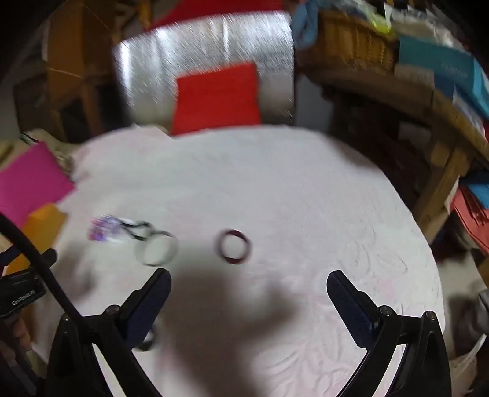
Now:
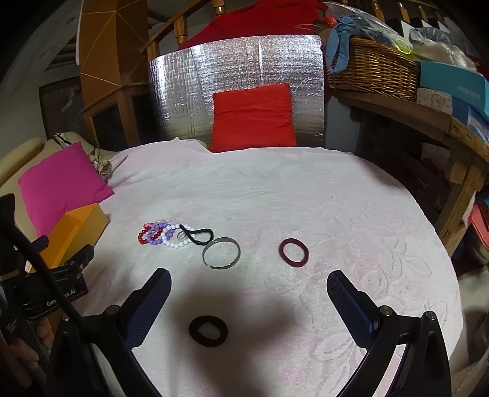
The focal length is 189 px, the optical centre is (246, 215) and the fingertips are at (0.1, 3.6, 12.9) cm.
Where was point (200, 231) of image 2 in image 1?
[141, 225]
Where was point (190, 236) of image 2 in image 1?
[132, 231]
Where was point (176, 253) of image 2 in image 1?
[118, 249]
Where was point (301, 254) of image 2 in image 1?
[242, 247]
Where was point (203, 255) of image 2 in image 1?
[141, 251]
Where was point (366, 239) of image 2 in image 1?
[325, 230]
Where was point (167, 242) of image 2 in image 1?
[111, 238]
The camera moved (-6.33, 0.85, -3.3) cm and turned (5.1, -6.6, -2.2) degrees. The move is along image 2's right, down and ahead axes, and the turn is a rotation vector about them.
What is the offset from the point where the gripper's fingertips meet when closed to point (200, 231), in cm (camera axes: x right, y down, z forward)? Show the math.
In image 1: (141, 225)
Lens distortion: too large to triangulate
Depth ~ 34.2 cm
Right of the camera ~ -8.6 cm
Down from the camera ~ 3.0 cm
From the fingertips = (right, down, depth) - fingertips = (-8.6, 3.0, 34.2) - (0.1, 3.6, 12.9) = (-8.7, -0.6, 21.3) cm
Would the fingertips close on that exact spot? no
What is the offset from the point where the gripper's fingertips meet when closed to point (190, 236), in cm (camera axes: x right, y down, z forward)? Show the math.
In image 1: (132, 231)
Lens distortion: too large to triangulate
Depth ~ 33.3 cm
Right of the camera ~ -10.3 cm
Down from the camera ~ 3.8 cm
From the fingertips = (right, down, depth) - fingertips = (-10.3, 3.8, 33.3) - (0.1, 3.6, 12.9) = (-10.4, 0.2, 20.4) cm
Would the fingertips close on that exact spot? no
